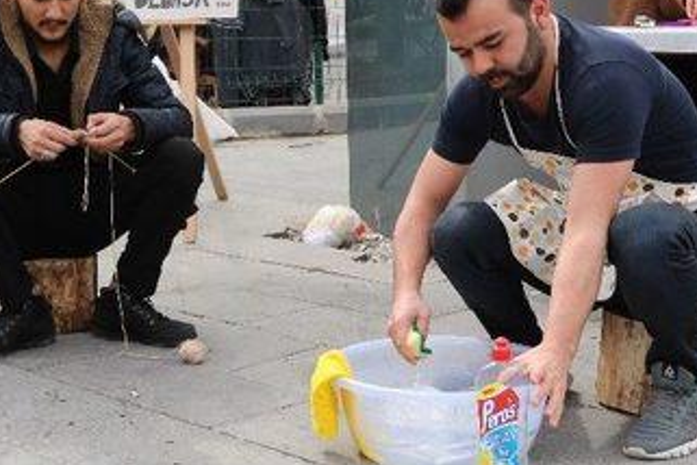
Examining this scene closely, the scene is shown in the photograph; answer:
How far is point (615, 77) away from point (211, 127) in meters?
4.97

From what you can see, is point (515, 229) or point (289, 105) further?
point (289, 105)

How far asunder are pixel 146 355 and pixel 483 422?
1618 millimetres

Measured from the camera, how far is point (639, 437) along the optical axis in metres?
3.24

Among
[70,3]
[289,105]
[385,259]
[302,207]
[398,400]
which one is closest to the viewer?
[398,400]

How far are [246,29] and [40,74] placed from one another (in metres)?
6.87

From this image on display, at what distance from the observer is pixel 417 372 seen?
3.49 metres

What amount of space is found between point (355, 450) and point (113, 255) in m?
2.59

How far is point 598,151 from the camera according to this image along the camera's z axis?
2977mm

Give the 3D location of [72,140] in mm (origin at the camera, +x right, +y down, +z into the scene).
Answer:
(-740, -247, 3849)

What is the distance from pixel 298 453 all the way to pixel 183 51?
132 inches

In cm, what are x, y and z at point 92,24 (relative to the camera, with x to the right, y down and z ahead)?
(-74, -60, 415)

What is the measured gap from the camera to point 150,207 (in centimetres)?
419

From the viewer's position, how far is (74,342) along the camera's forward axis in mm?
4345

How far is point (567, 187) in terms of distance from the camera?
332cm

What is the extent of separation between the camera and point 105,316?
14.3ft

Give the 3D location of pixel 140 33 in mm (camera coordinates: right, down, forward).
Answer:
(-627, -597, 4305)

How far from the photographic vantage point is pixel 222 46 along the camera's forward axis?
1069 centimetres

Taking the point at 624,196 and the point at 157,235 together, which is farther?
the point at 157,235

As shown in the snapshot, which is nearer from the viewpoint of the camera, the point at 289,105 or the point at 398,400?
the point at 398,400

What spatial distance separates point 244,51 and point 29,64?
22.4 feet

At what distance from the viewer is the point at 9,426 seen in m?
3.53

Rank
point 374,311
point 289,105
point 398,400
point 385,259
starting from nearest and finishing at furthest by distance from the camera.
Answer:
point 398,400 → point 374,311 → point 385,259 → point 289,105
